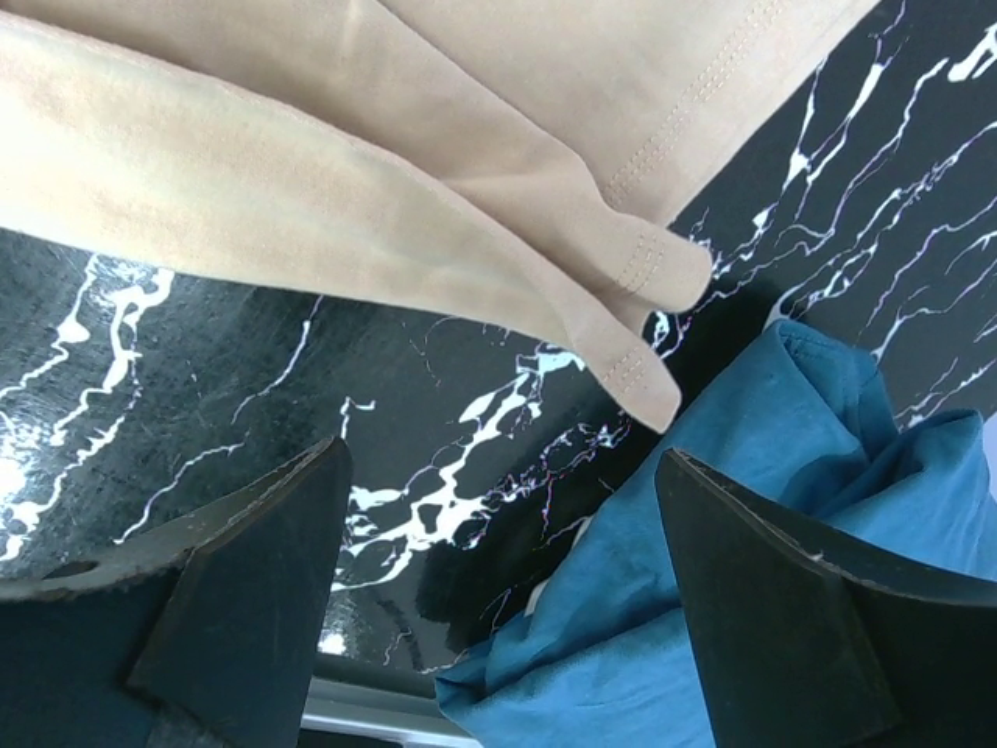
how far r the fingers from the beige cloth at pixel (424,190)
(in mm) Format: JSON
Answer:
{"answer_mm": 66}
